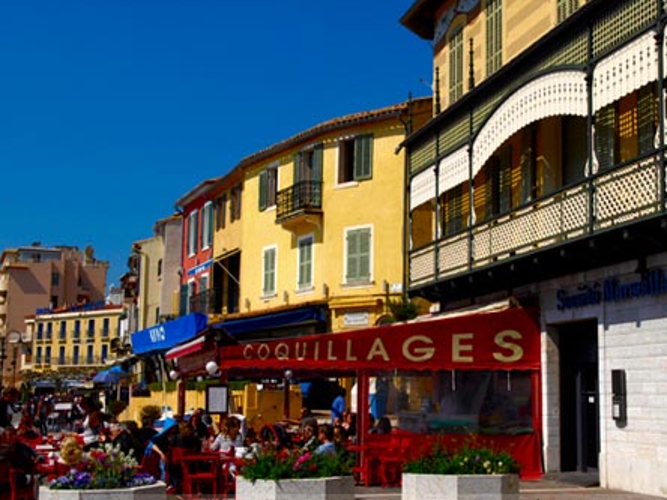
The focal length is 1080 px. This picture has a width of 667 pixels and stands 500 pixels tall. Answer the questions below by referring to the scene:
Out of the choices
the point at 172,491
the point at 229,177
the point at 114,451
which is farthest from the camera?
the point at 229,177

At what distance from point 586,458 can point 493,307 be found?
3457 mm

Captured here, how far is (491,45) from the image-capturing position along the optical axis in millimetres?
22240

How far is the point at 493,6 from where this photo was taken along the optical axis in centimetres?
2217

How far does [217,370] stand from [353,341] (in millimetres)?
2338

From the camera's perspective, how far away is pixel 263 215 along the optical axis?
38.9 m

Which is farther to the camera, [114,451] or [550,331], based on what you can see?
[550,331]

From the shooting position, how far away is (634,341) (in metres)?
16.2

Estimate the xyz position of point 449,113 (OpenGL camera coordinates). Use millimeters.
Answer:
(2405, 2825, -22158)

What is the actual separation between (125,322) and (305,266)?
39.2 metres

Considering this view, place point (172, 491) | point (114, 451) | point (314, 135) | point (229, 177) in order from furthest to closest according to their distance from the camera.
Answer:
point (229, 177)
point (314, 135)
point (172, 491)
point (114, 451)

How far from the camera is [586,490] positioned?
1655cm

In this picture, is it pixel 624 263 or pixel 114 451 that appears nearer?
pixel 114 451

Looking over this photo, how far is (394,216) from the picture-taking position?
32335 mm

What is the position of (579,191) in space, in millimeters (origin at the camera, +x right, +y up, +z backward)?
(3820, 912, -16592)

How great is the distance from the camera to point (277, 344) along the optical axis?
18328 mm

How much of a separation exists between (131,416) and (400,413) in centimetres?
2403

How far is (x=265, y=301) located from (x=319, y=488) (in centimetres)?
2784

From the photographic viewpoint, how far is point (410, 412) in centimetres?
2073

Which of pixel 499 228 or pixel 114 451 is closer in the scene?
pixel 114 451

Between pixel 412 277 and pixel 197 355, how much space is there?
6787 millimetres

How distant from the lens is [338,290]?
3358 cm

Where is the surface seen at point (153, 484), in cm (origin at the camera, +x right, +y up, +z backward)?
(-172, -225, -1040)
